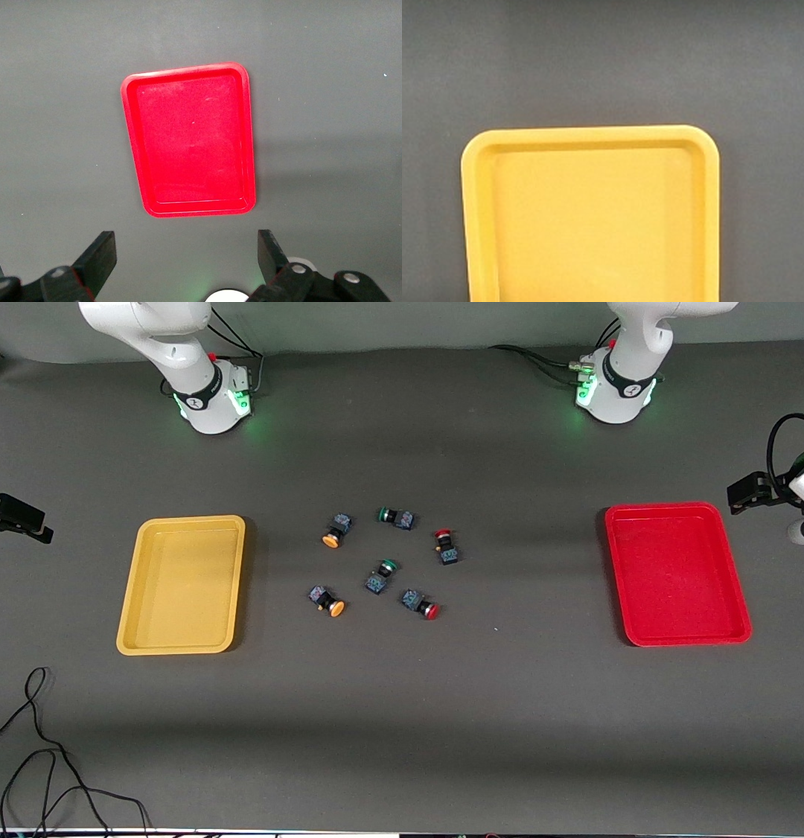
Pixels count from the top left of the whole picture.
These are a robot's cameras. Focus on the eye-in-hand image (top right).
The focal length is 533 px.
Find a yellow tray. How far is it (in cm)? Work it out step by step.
Pixel: (596, 276)
Edges: (468, 280), (719, 278)
Size in pixels = √((719 − 468)² + (280 − 278)²) = 251 px
True size ≈ 26.6 cm
Distance = focal length × true size / size in pixels = 533 × 26.6 / 251 = 56.5 cm
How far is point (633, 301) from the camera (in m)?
0.59
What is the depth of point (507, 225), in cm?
58.5
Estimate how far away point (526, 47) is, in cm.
55.8
